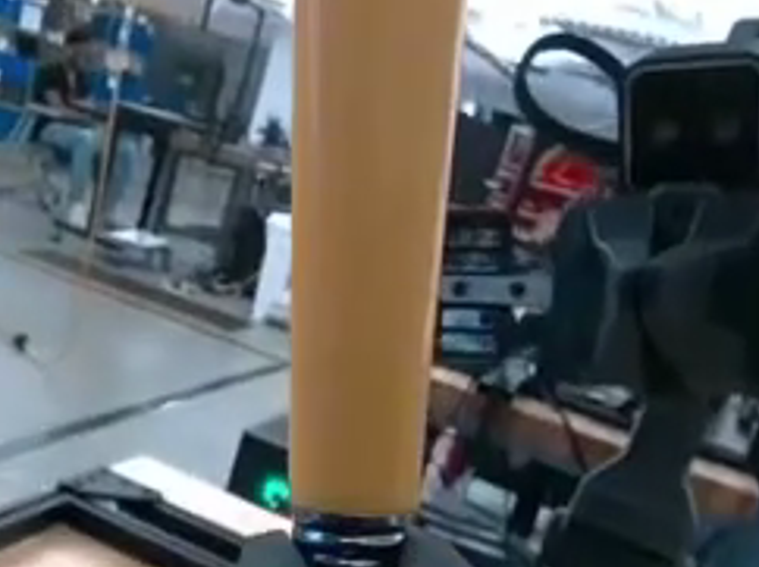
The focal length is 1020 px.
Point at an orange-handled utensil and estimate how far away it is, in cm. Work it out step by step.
Location: (381, 167)
Edge pixels: (292, 170), (446, 178)
Apparent size = sqrt((446 - 292)^2 + (178 - 170)^2) = 154 px
True size ≈ 1.4 cm
Distance = focal length * true size / apparent size = 1020 * 1.4 / 154 = 9.3 cm
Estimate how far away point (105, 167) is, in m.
5.700
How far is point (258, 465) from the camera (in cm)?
233.6
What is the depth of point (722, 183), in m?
0.332
